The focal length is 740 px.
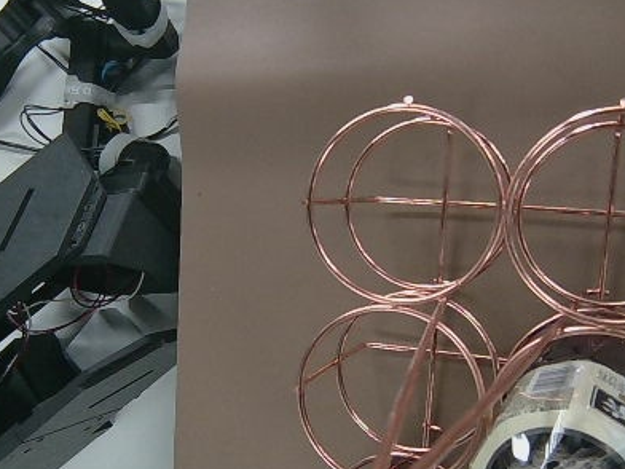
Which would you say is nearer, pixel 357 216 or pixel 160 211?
pixel 357 216

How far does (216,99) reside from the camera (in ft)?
1.602

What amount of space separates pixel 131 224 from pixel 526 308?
0.258 meters

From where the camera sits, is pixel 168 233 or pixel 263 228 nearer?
pixel 263 228

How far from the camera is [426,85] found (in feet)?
1.456

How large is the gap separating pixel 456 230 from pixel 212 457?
0.220m

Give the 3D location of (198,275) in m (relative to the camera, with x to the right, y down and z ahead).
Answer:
(-0.076, 0.027, 0.491)

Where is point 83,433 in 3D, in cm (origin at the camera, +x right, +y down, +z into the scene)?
(-18.3, 15.9, 58.4)

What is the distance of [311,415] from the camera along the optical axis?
464 mm

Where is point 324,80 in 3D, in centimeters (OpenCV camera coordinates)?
(0.7, -9.4, 46.5)

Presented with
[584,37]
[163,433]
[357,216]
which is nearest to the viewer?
[584,37]

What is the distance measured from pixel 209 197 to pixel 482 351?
0.200 metres

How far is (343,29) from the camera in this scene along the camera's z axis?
0.461 m

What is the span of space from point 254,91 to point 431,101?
0.114 metres

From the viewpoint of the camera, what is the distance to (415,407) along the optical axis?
1.451 ft

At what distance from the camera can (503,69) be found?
0.429m

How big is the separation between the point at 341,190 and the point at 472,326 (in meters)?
0.114

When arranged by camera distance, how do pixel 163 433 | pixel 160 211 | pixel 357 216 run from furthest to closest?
pixel 163 433
pixel 160 211
pixel 357 216

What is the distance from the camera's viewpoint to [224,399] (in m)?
0.484

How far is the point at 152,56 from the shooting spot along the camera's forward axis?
1.977 ft

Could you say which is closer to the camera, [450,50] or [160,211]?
[450,50]

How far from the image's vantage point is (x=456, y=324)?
434 mm

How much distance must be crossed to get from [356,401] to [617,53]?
0.812 feet
